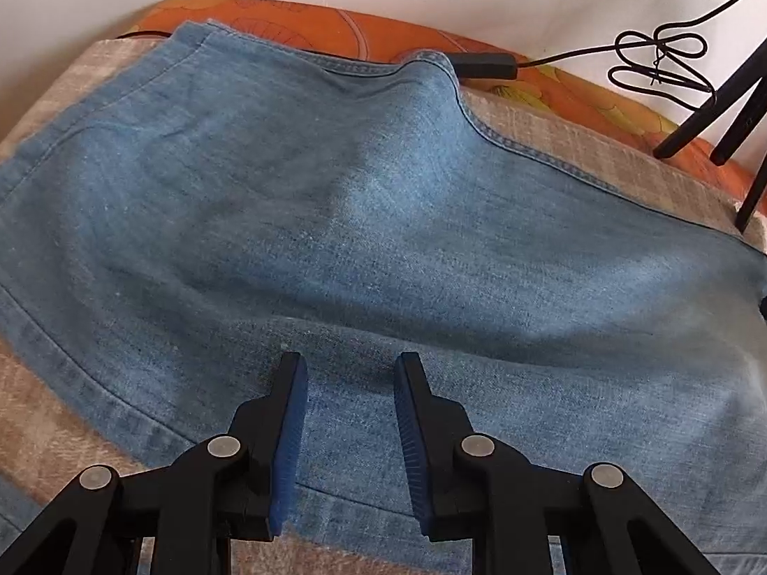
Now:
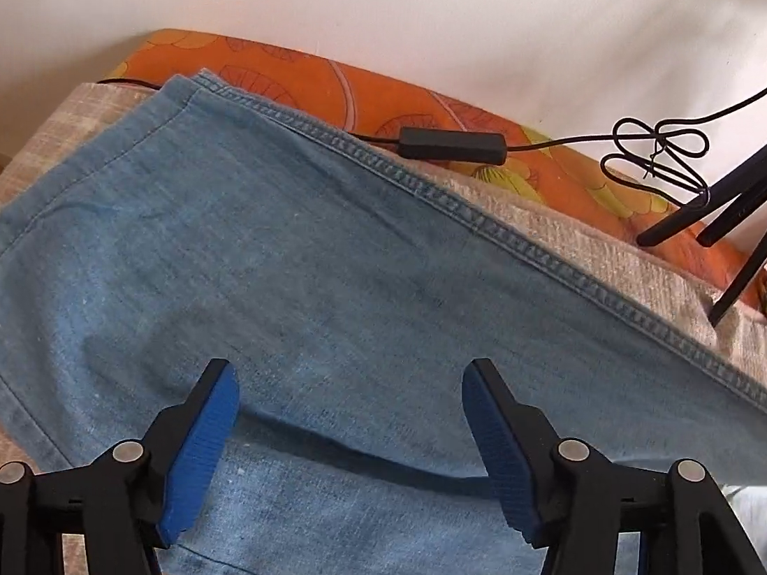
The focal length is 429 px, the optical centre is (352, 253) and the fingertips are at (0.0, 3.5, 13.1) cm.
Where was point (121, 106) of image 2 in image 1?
[136, 54]
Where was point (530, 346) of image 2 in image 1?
[568, 233]
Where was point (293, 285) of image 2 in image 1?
[322, 176]
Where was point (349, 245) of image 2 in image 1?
[375, 143]
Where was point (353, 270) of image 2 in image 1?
[382, 163]
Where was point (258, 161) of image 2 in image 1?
[275, 82]
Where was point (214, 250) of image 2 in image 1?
[240, 153]
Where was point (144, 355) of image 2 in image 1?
[171, 255]
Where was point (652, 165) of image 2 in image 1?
[657, 72]
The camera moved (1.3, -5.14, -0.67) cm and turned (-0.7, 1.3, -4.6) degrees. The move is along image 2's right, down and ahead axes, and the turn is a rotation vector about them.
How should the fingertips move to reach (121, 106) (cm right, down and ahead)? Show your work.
Match in image 1: (136, 54)
Lens distortion: too large to triangulate
Estimated depth ≈ 24.0 cm
Right of the camera ≈ -15.2 cm
Down from the camera ≈ -9.6 cm
From the fingertips = (right, down, depth) - fingertips = (-15.2, -9.6, 24.0) - (0.0, 3.5, 13.1) = (-15.2, -13.1, 10.9) cm
Would the fingertips close on that exact spot? no
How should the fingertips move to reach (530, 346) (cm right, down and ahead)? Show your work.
Match in image 1: (568, 233)
Lens distortion: too large to triangulate
Estimated depth ≈ 19.8 cm
Right of the camera ≈ 8.9 cm
Down from the camera ≈ 4.7 cm
From the fingertips = (right, down, depth) - fingertips = (8.9, 4.7, 19.8) - (0.0, 3.5, 13.1) = (8.9, 1.2, 6.7) cm
Would the fingertips close on that exact spot? no
